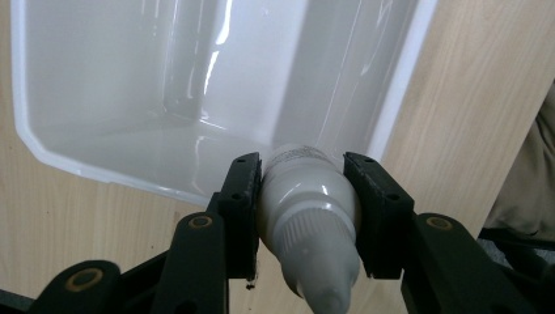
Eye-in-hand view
What depth does the camera see the small white squeeze bottle at (308,209) at?
76 mm.
What depth does the camera see the surface at (373,58) at?
236 mm.
What depth does the camera see the surface at (372,22) at?
229 mm.
